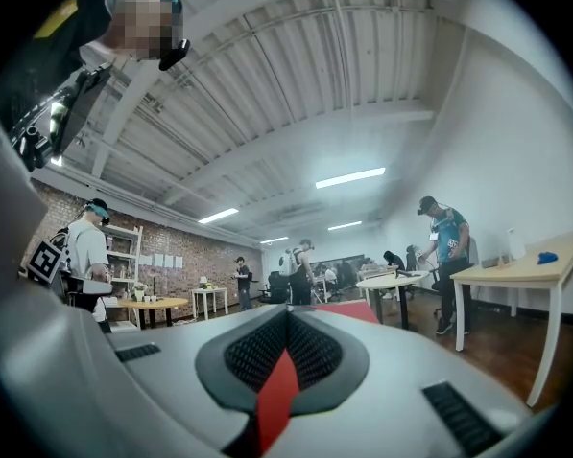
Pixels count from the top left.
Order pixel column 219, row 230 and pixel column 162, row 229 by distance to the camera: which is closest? pixel column 162, row 229
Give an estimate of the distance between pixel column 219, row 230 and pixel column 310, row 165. 360 cm
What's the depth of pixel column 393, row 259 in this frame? 296 cm
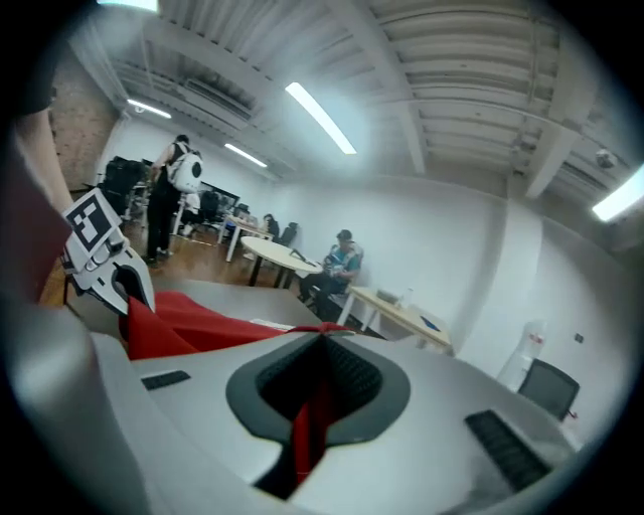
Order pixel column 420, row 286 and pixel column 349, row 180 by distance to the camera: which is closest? pixel column 420, row 286
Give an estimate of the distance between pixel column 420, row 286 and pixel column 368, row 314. 93 cm
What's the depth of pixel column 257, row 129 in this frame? 293 cm
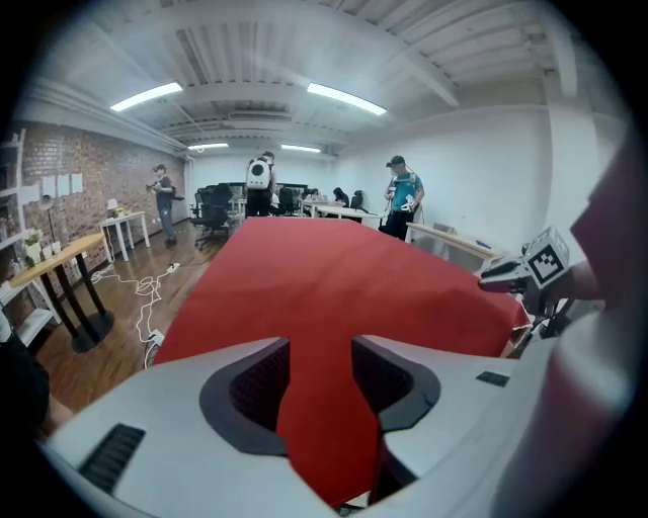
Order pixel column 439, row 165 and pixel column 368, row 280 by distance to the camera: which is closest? pixel column 368, row 280
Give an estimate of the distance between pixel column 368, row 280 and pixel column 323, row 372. 22 cm
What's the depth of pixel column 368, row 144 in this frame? 322 cm
